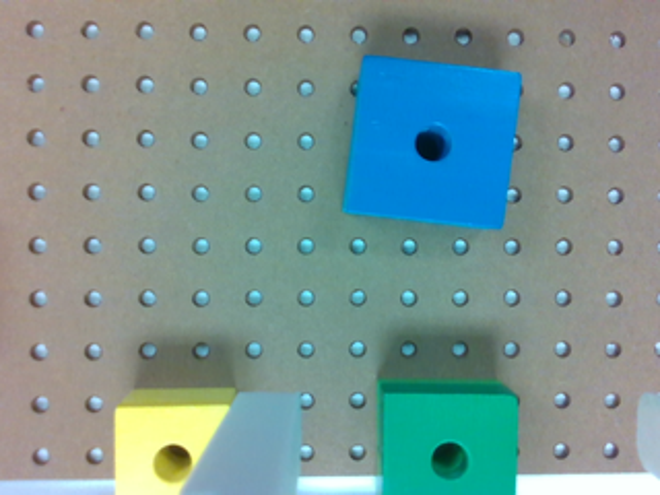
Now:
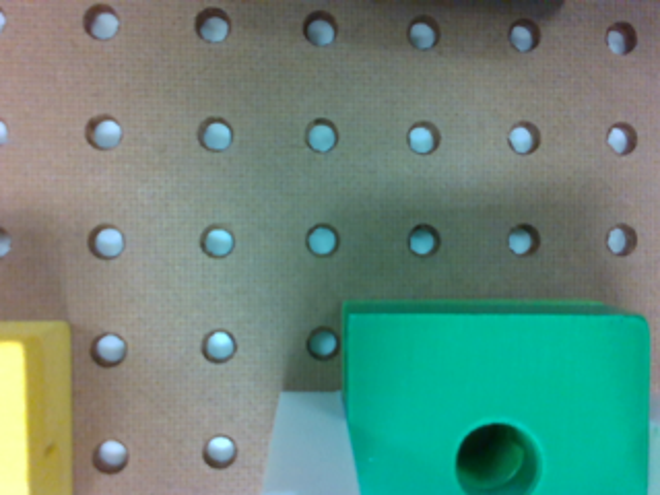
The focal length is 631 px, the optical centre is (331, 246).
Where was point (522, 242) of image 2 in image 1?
[460, 349]
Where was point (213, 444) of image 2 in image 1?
[303, 449]
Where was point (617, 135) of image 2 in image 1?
[511, 293]
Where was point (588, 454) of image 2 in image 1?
[477, 460]
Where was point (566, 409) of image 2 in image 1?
[467, 439]
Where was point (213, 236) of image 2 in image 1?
[304, 346]
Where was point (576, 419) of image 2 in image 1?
[472, 444]
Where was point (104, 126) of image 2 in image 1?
[253, 294]
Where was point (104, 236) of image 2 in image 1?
[252, 346]
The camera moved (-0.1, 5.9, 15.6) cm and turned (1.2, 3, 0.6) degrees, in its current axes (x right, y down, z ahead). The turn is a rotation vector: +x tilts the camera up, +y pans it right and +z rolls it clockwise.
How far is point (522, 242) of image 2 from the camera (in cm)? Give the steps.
In image 1: (460, 349)
Lens distortion: small
Corrected for the turn = (460, 349) rotated by (-1.2, -3, -0.6) degrees = (427, 360)
Parallax in y = 360 - 242 = 118 px
Pixels from centre = 360 - 246 = 114 px
Depth = (focal length · move down - pixels from centre · move ahead) / parallax = (631 · 5.9 - 114 · 15.6) / 118 = (3722.9 - 1778.4) / 118 = 1944.5 / 118 = 16.5 cm
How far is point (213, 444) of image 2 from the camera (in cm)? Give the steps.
In image 1: (303, 449)
Lens distortion: small
Corrected for the turn = (303, 449) rotated by (-1.2, -3, -0.6) degrees = (272, 465)
Parallax in x = 272 - 213 = 59 px
Pixels from centre = 272 - 331 = -59 px
Depth = (focal length · move right - pixels from centre · move ahead) / parallax = (631 · (-0.1) - (-59) · 15.6) / 59 = (-63.1 - (-920.4)) / 59 = 857.3 / 59 = 14.5 cm
